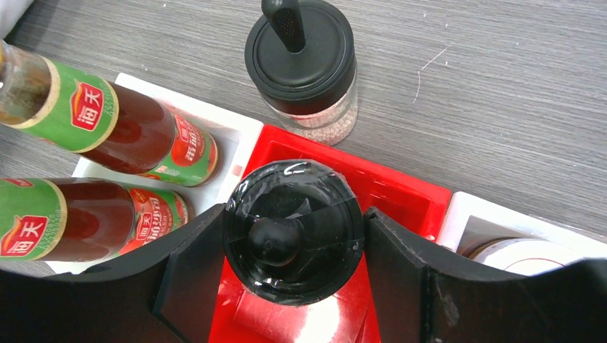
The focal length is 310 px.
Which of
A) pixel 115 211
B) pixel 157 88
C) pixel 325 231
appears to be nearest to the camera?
pixel 325 231

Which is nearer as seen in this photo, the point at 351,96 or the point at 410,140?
the point at 351,96

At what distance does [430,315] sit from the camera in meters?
0.07

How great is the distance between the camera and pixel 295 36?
0.15 metres

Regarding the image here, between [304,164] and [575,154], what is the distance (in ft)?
0.76

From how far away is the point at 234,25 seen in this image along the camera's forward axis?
0.30 meters

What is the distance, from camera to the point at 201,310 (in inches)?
4.26

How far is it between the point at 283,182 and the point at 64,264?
0.685ft

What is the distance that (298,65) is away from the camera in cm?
16.4

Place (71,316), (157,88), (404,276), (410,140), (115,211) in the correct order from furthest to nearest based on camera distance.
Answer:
(410,140)
(157,88)
(115,211)
(404,276)
(71,316)

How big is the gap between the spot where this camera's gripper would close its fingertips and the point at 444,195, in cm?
8.8

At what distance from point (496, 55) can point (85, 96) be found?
0.961 feet

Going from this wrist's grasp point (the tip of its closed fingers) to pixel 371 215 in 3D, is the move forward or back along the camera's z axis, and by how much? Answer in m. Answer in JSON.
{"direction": "back", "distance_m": 0.019}

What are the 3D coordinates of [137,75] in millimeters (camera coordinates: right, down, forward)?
(-167, -103, 315)

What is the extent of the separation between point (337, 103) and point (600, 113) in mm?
213

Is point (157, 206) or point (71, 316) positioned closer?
point (71, 316)

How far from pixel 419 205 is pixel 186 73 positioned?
25.0 cm

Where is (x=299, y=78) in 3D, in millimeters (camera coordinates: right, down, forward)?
(0, -51, 164)

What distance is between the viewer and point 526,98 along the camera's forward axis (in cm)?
24.5

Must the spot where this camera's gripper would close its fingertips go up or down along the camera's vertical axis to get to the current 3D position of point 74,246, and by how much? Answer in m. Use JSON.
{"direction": "down", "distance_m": 0.021}

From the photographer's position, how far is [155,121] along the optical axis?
18.7 cm

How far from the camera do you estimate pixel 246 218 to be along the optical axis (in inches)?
5.21

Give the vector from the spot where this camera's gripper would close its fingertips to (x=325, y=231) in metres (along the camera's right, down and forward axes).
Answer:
(0.013, 0.005, -0.023)

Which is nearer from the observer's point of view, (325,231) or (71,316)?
(71,316)

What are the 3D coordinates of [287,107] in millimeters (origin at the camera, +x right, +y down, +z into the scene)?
(-7, -39, 177)

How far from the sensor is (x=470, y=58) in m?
0.26

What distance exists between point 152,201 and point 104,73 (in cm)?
19.1
